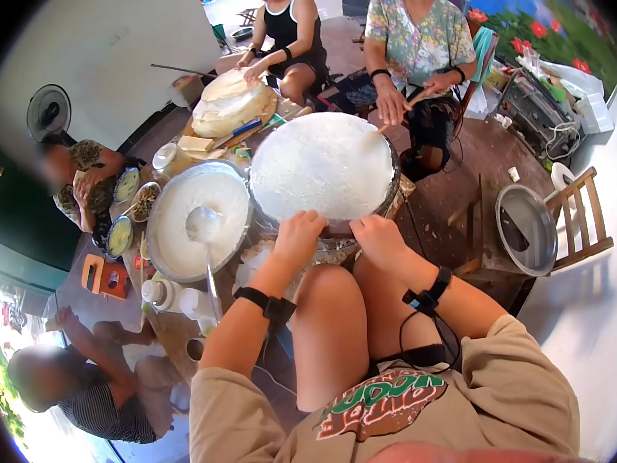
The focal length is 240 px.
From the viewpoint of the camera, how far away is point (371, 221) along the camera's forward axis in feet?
1.308

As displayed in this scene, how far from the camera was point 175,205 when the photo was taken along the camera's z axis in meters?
0.689

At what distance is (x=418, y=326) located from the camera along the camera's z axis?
1.511ft

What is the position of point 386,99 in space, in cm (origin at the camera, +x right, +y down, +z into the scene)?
(21.3, -37.4, 56.9)

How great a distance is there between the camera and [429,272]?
345mm

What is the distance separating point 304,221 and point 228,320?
0.681 feet

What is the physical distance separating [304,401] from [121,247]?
842 millimetres

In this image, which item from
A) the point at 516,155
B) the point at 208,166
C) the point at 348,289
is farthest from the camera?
the point at 516,155

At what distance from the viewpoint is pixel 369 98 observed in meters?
0.865

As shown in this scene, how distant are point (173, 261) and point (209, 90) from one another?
2.694ft

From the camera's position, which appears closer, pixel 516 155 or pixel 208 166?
pixel 208 166

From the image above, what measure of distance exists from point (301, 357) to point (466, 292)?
32.2 centimetres

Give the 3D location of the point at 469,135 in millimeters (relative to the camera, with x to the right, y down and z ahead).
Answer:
(1060, -655, 1222)

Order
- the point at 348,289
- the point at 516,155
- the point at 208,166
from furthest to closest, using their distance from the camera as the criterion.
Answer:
the point at 516,155 > the point at 208,166 > the point at 348,289

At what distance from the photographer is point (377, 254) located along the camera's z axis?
380mm

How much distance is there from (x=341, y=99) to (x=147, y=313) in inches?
42.93

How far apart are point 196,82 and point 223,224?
1.818 meters

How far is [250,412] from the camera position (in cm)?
22.0

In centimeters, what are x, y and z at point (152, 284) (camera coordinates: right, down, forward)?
(-37.2, 12.2, 46.6)

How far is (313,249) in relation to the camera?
0.414 meters

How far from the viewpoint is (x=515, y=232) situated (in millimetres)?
569
